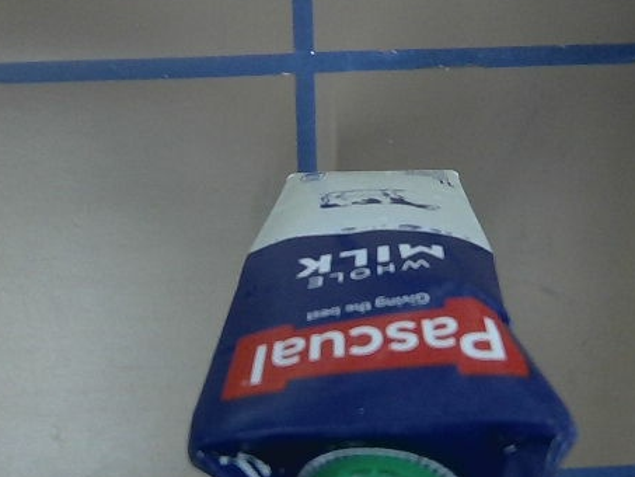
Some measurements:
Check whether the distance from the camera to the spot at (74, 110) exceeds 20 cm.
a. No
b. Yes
b. Yes
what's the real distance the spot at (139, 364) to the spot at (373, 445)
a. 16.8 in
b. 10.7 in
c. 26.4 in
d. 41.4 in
b. 10.7 in
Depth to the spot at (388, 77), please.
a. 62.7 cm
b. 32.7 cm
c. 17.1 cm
b. 32.7 cm
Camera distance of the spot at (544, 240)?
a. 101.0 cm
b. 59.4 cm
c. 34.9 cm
c. 34.9 cm
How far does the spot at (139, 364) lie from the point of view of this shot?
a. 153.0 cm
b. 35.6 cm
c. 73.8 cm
b. 35.6 cm
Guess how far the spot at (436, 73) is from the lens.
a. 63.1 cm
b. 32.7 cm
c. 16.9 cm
b. 32.7 cm
